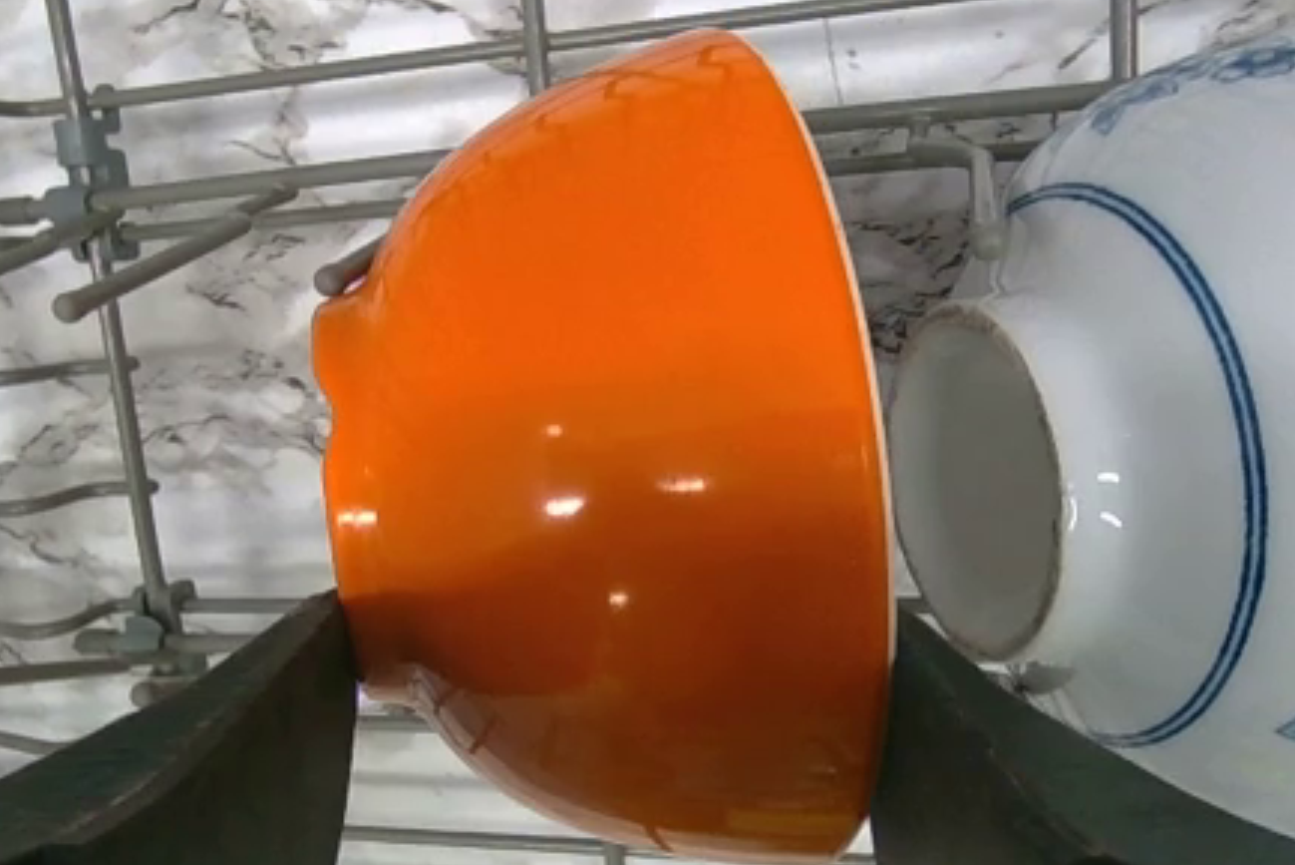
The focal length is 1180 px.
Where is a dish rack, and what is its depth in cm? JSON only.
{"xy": [127, 252], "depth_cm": 26.7}
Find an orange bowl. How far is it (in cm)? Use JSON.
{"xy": [605, 477], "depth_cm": 11.9}
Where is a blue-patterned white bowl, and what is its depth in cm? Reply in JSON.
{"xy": [1248, 459], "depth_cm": 12.5}
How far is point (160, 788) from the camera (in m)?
0.087
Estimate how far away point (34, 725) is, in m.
0.341
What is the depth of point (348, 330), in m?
0.141
